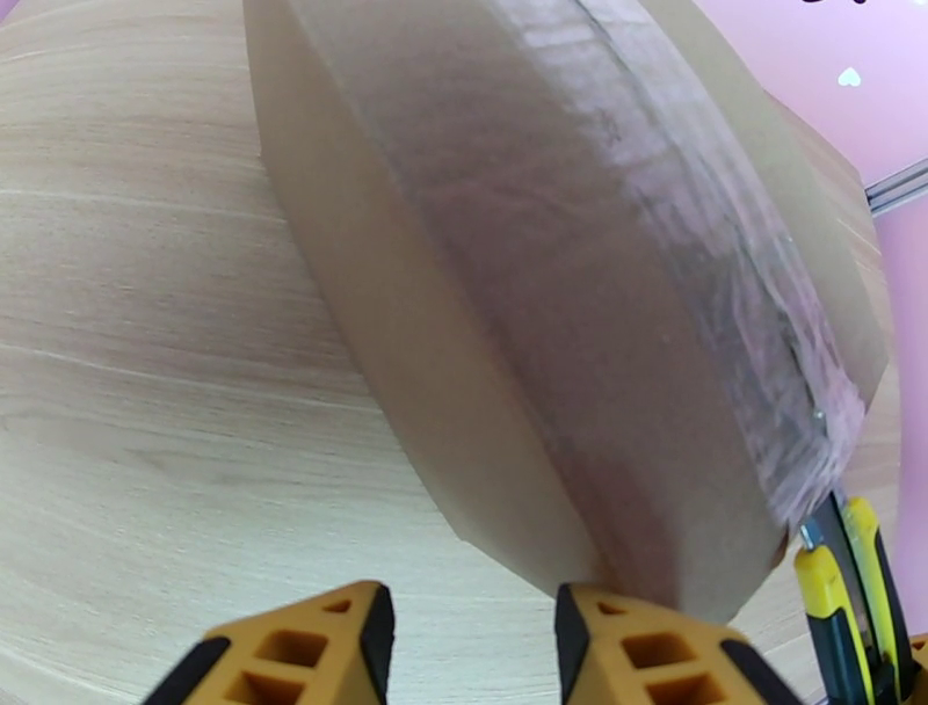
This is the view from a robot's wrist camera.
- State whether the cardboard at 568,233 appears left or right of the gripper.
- Right
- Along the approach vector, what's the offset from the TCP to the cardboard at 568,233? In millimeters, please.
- 19 mm
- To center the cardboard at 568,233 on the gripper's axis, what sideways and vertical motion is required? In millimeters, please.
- Right by 14 mm, then up by 67 mm
